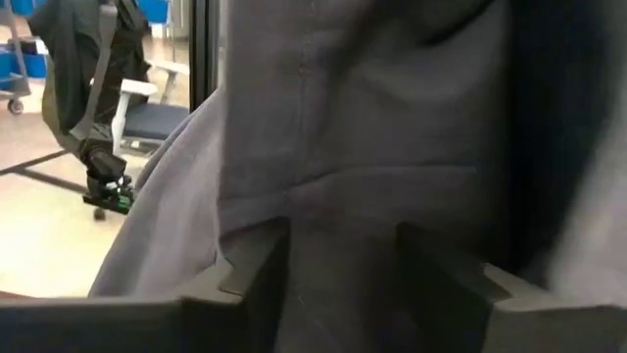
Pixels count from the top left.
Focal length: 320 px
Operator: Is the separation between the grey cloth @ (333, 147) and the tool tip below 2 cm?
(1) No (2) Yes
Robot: 1
